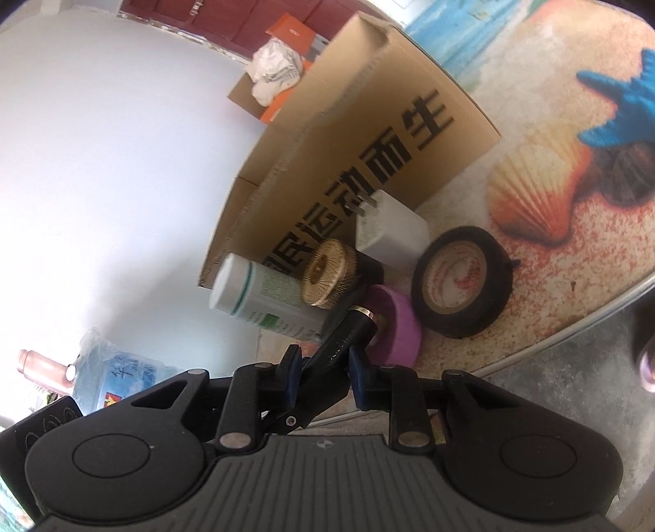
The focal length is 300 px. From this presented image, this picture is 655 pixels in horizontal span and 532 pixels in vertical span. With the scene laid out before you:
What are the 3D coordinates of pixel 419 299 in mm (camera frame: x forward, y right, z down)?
(173, 55, 12)

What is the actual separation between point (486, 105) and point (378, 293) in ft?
0.574

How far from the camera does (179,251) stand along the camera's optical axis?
915 millimetres

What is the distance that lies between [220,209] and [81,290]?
589 mm

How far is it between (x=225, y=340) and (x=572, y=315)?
914mm

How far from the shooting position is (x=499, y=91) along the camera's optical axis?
0.181 metres

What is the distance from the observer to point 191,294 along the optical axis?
88.6cm

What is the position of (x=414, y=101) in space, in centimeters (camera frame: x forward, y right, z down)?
(15.3, 5.3, -10.4)

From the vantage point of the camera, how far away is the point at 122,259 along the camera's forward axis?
2.564ft

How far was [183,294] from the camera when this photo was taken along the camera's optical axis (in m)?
0.867

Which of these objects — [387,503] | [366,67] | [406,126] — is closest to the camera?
[387,503]

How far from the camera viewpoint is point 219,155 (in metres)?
1.178

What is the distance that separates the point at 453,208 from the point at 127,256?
0.919 meters

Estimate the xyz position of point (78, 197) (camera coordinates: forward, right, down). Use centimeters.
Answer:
(73.7, -81.6, -27.0)

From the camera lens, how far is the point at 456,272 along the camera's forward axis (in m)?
0.172

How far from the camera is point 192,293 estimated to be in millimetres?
890

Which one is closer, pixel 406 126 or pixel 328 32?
pixel 406 126

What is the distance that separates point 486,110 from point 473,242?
0.127 metres

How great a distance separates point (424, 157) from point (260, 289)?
152mm

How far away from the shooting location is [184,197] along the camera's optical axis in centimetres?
100.4

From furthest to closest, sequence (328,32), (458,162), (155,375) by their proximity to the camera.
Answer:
(328,32), (155,375), (458,162)

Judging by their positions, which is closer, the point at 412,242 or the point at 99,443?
the point at 99,443

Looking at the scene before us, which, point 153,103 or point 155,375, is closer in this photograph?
point 155,375
